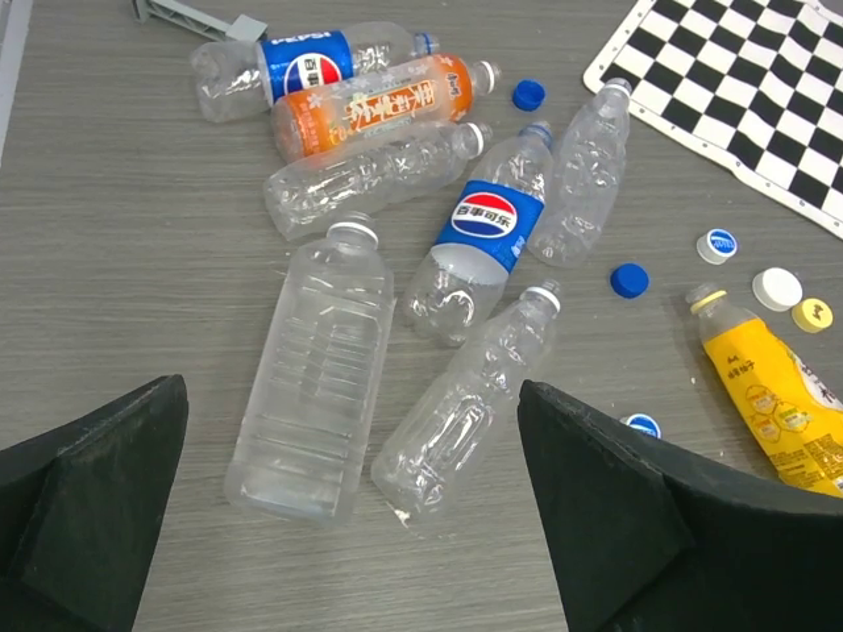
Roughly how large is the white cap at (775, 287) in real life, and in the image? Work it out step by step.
True size ≈ 4.0 cm
Opposite edges: (761, 273), (793, 305)
Size in the image = sqrt((793 - 761)^2 + (305 - 273)^2) = 45 px
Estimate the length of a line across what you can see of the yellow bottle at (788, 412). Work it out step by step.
True size ≈ 6.5 cm
Opposite edges: (757, 441), (822, 383)
Size in the image = sqrt((822 - 757)^2 + (441 - 383)^2) = 87 px
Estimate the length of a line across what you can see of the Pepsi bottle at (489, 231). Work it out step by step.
True size ≈ 6.5 cm
Opposite edges: (453, 211), (522, 250)
Size in the image = sqrt((522 - 453)^2 + (250 - 211)^2) = 79 px
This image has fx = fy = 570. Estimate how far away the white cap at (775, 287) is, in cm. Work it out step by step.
Depth = focal length * true size / size in the image = 570 * 4.0 / 45 = 50.7 cm
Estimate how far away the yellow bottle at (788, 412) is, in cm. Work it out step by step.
Depth = focal length * true size / size in the image = 570 * 6.5 / 87 = 42.6 cm
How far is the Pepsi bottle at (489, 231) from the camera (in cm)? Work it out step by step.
Depth = focal length * true size / size in the image = 570 * 6.5 / 79 = 46.9 cm
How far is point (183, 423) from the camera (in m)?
0.145
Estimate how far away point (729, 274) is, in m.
0.529
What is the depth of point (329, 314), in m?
0.381
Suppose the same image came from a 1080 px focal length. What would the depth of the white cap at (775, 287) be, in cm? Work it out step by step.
Depth = focal length * true size / size in the image = 1080 * 4.0 / 45 = 96.0 cm
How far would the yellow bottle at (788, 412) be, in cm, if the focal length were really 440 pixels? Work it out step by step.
Depth = focal length * true size / size in the image = 440 * 6.5 / 87 = 32.9 cm
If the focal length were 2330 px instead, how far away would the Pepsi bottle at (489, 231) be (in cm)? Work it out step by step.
Depth = focal length * true size / size in the image = 2330 * 6.5 / 79 = 191.7 cm
